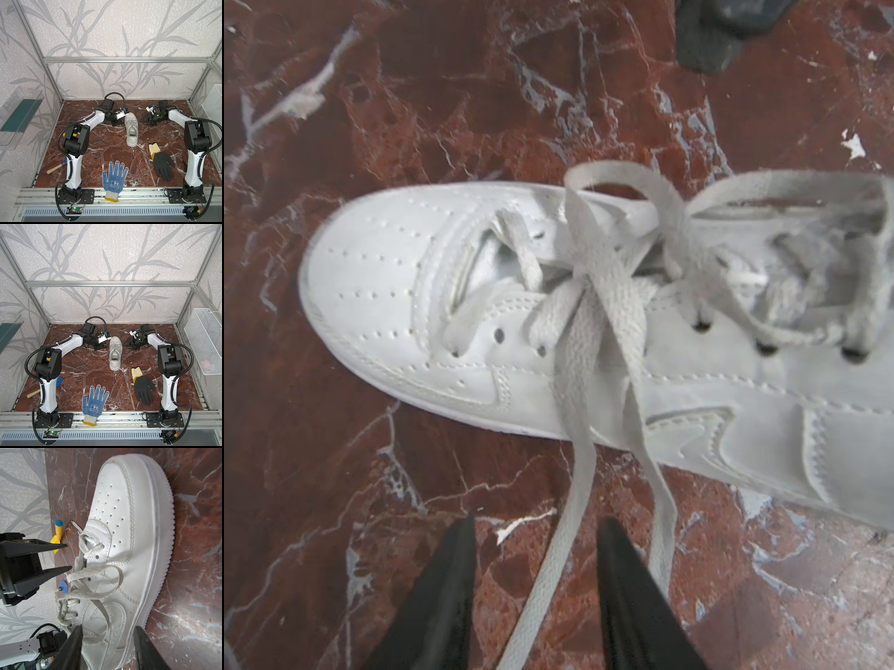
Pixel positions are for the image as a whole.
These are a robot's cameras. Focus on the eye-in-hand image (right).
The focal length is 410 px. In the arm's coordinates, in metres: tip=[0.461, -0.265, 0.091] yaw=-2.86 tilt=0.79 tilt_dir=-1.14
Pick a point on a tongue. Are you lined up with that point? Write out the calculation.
Tongue: at (497, 272)
Where the gripper would land if it went straight down: (561, 501)
Gap right in the image ≈ -0.012 m
Gap up in the image ≈ 0.068 m
Image right, in the arm's axes = (cos(yaw), sin(yaw)) = (cos(-2.86), sin(-2.86)) = (-0.961, -0.278)
Image up, in the arm's axes = (-sin(yaw), cos(yaw)) = (0.278, -0.961)
Move = gap right × image right + gap up × image up = -0.012 × (-0.961, -0.278) + 0.068 × (0.278, -0.961) = (0.030, -0.062) m
Goal = tip + move = (0.461, -0.265) + (0.030, -0.062) = (0.491, -0.327) m
Length of the move = √(0.030² + (-0.062)²) = 0.069 m
Lined up (within 0.02 m)? 0.069 ≥ 0.02, so no
